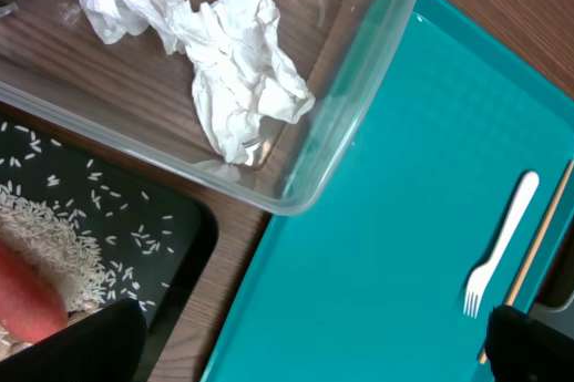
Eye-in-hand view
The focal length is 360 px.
[request] The gripper should point straight at the teal tray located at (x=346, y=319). How far must it move in each in-plane direction (centimeters)? No need to be exact.
[reply] Right: 3 cm, down: 18 cm
[request] What lateral offset do the fingertips have to make up to be aligned with the white fork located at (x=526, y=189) (centimeters)? No need to be exact.
[reply] Right: 21 cm
[request] Would the teal tray remain out ahead of the end effector after it moves 23 cm forward?
[reply] No
[request] What's the approach distance from the fingertips to the white fork (centimeters)? No need to be exact.
[reply] 26 cm
